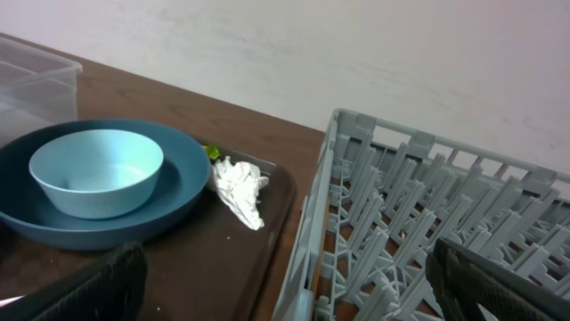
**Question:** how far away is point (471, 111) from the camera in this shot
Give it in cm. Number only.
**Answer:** 53.5

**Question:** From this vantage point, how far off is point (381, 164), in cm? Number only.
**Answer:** 48.2

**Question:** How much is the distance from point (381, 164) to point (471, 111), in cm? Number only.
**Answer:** 21.8

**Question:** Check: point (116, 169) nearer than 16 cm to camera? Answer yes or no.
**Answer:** no

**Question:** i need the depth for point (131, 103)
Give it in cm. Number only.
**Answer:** 53.5

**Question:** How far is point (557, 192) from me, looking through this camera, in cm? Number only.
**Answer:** 43.7

